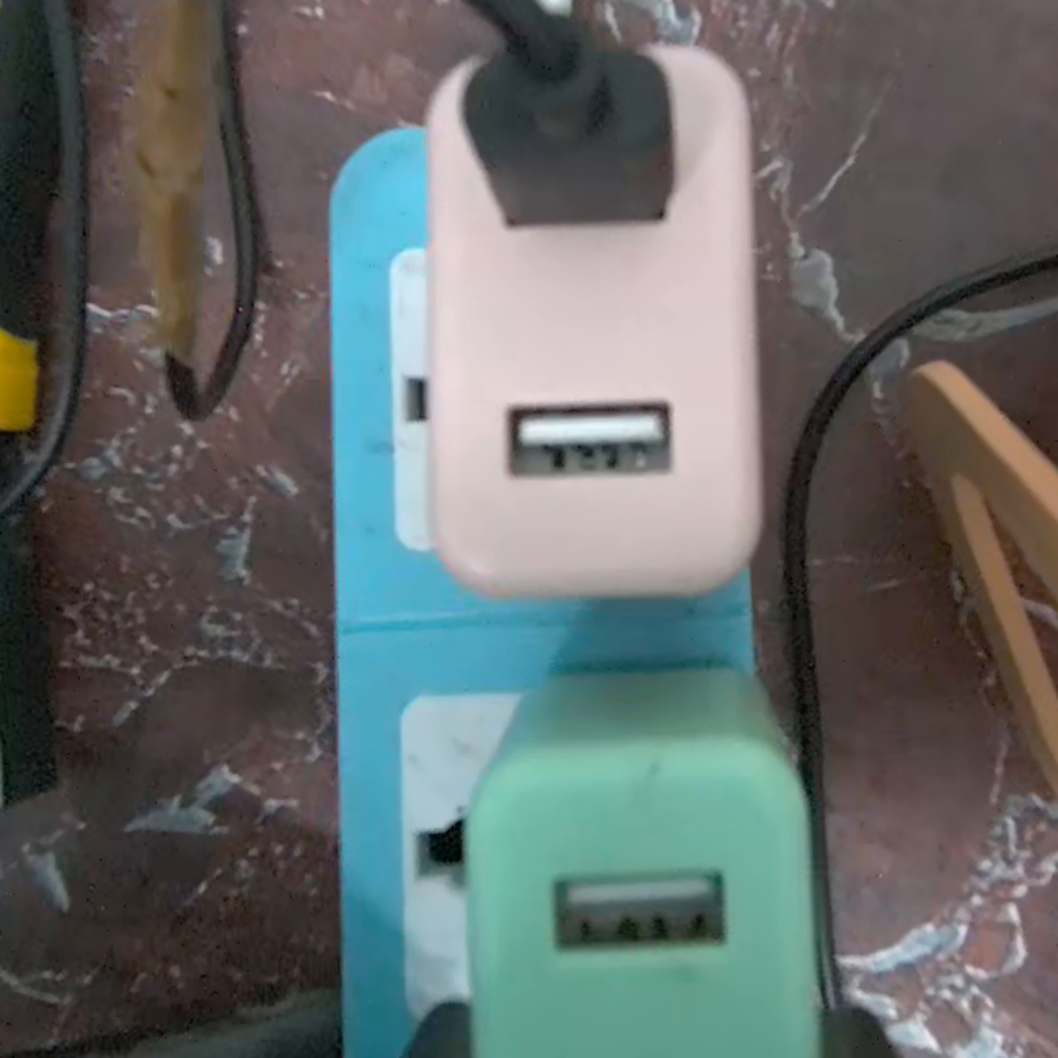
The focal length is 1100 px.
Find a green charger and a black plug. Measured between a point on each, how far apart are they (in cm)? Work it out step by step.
Green charger: pixel (634, 820), depth ≈ 8.1 cm
Black plug: pixel (569, 134), depth ≈ 7.6 cm
Difference across the image ≈ 4.6 cm
Depth difference = 8.1 − 7.6 = 0.5 cm
Total distance = √(difference across the image² + depth difference²) = √(4.6² + 0.5²) = 4.6 cm
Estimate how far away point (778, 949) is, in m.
0.080
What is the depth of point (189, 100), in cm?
16.6
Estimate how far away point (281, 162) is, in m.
0.165
